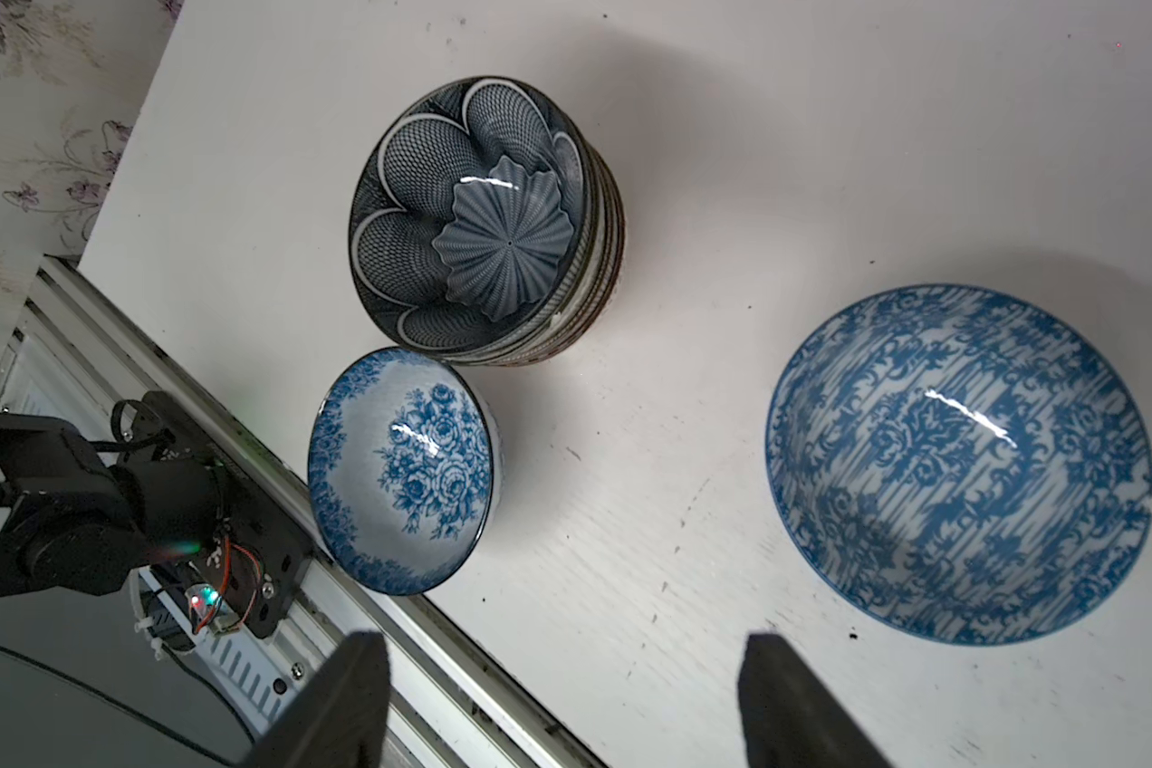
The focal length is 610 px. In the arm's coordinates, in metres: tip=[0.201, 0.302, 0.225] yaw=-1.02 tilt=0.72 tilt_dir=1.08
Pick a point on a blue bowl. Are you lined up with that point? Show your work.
Blue bowl: pixel (961, 465)
Spot straight below the gripper: (737, 494)
Offset right in the image ~ 0.091 m
Offset up in the image ~ 0.017 m
Image right, in the arm's axes = (cos(yaw), sin(yaw)) = (cos(-1.02), sin(-1.02)) = (0.523, -0.852)
Image up, in the arm's axes = (-sin(yaw), cos(yaw)) = (0.852, 0.523)
Move = offset right * image right + offset up * image up = 0.091 * (0.523, -0.852) + 0.017 * (0.852, 0.523) = (0.062, -0.069) m
New position = tip + move = (0.201, 0.302) + (0.062, -0.069) = (0.263, 0.233) m
Length of the move = sqrt(0.062**2 + (-0.069)**2) = 0.093 m
Lined up (within 0.02 m)? 0.093 >= 0.02, so no
